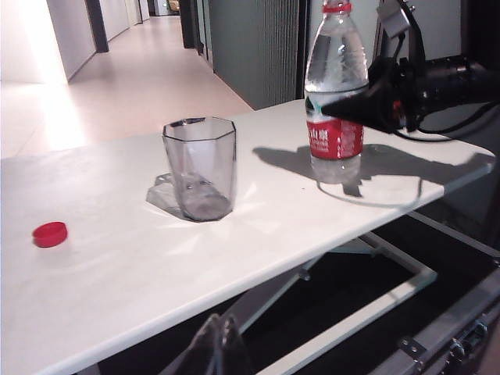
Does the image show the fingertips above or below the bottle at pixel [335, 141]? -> Below
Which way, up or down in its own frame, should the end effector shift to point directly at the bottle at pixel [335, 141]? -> Down
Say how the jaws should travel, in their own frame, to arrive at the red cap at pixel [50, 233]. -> Left 21.1cm, down 14.4cm and forward 24.0cm
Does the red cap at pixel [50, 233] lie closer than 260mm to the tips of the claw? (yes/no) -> No
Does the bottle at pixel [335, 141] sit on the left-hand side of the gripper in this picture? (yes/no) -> No
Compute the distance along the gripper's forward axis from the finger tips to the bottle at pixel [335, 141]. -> Roughly 36.0cm
